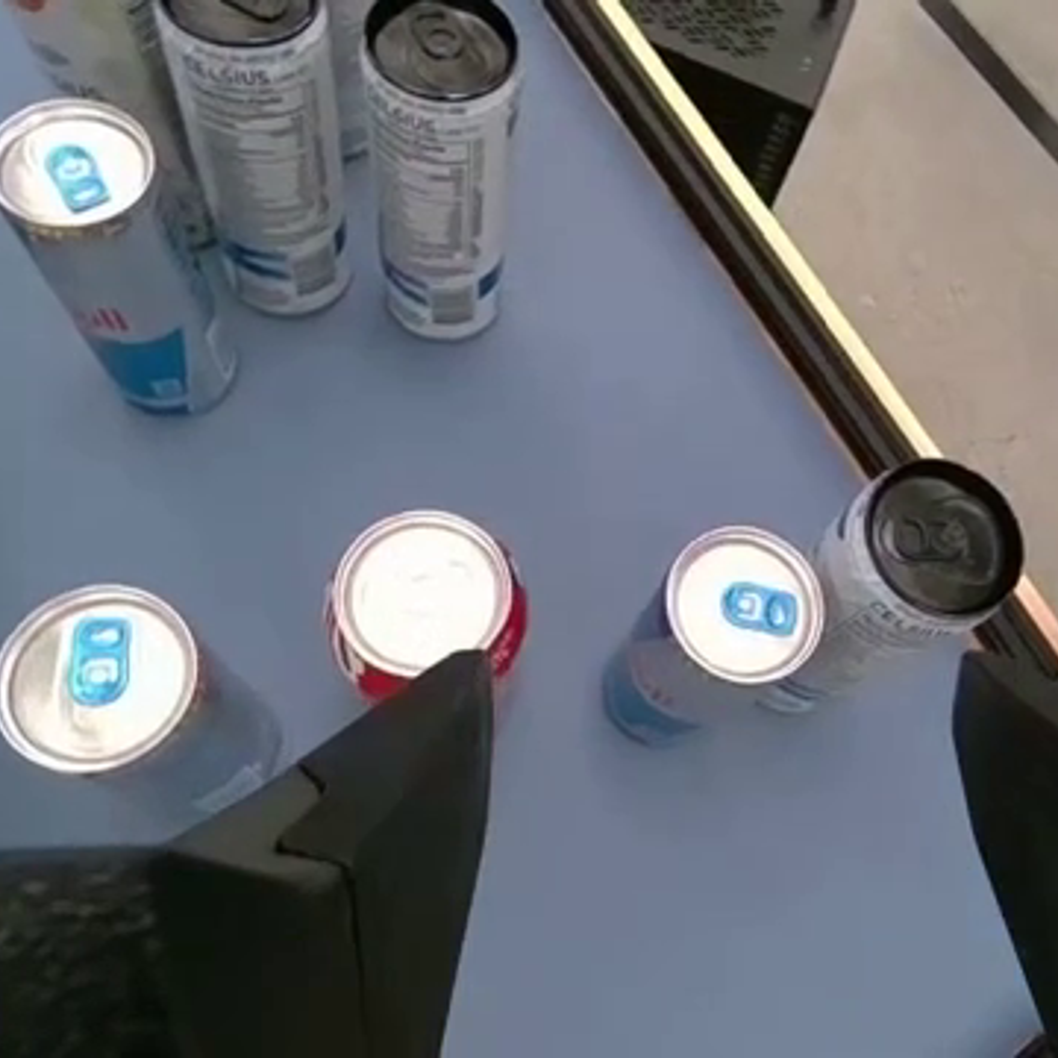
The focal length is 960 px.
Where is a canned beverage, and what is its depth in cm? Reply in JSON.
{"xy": [248, 45], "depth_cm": 31.8}
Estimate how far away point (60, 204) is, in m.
0.307
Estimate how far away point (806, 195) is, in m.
1.615
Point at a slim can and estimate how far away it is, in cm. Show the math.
Pixel: (124, 706)
Edge pixels: (117, 780), (166, 608)
Span in pixels = sqrt((166 - 117)**2 + (780 - 608)**2) = 179 px
Physical span ~ 4.8 cm
Distance = focal length * physical span / span in pixels = 960 * 4.8 / 179 = 25.7 cm
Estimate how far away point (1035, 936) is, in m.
0.087
